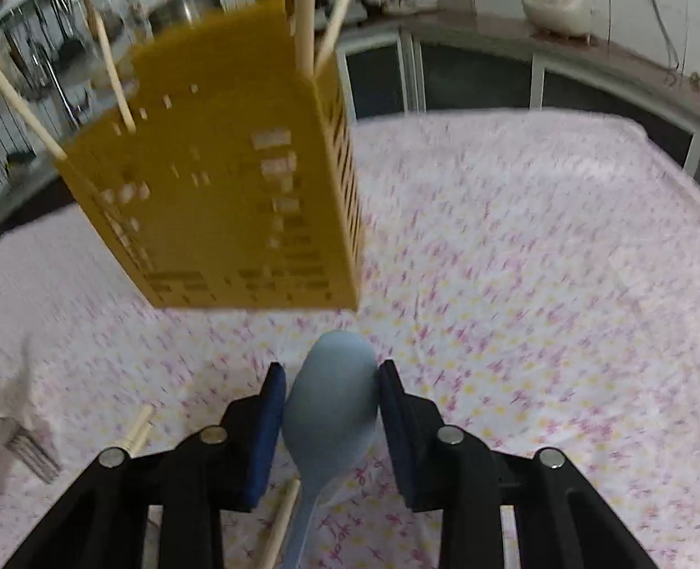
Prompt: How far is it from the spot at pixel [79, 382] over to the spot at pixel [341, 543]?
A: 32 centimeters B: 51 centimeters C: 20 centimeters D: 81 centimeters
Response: C

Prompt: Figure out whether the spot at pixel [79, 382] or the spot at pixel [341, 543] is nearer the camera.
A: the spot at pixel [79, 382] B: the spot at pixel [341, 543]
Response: B

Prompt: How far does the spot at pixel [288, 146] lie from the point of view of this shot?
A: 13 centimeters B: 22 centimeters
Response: A

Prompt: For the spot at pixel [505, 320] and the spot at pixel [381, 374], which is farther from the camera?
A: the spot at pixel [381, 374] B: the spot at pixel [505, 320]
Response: B

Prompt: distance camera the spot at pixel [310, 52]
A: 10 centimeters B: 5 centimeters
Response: A

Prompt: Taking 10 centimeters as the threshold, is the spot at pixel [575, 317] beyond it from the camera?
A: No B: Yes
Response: B

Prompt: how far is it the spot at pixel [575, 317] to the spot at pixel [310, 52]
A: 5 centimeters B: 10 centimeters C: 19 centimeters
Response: C

